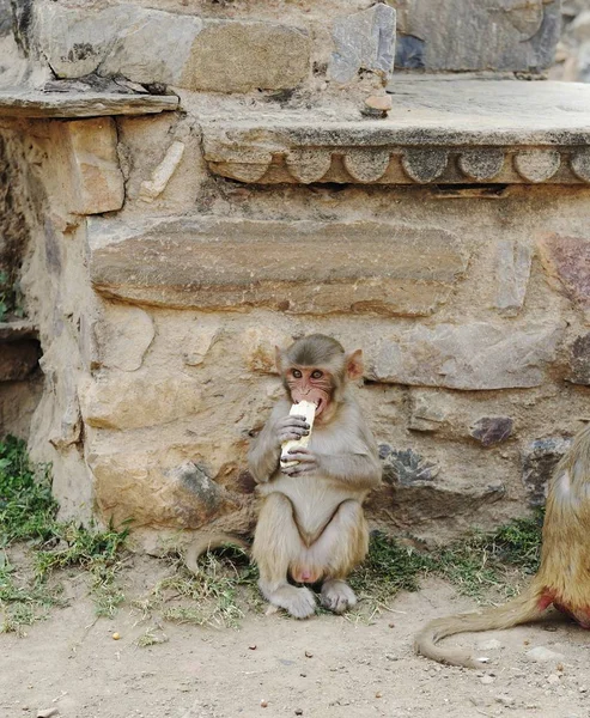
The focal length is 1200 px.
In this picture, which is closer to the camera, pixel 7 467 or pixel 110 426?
pixel 110 426

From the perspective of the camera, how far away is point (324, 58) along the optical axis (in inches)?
194

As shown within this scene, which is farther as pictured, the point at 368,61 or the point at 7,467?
the point at 7,467

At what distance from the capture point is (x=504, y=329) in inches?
204

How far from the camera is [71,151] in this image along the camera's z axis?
4805 mm

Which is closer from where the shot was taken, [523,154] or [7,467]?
[523,154]

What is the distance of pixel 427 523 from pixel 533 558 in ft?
1.57

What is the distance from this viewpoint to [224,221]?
16.0 ft

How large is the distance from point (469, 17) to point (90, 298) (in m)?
2.75

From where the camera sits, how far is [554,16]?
6594 mm

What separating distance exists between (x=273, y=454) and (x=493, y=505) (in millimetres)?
1097

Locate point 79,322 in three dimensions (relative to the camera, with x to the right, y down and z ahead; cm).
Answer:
(-93, -16, 518)

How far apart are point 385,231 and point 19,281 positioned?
207 centimetres

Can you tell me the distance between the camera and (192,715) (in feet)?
13.2

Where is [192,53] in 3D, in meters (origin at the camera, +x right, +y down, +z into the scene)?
(-0.41, -1.21, 4.76)

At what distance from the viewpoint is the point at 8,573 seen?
196 inches

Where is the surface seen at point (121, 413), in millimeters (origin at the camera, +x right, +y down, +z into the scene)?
(-716, 225, 4945)

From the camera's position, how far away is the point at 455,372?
515 cm

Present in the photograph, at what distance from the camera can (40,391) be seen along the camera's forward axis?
6105 millimetres

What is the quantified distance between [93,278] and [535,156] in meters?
1.86

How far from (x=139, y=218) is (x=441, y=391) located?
1490 millimetres
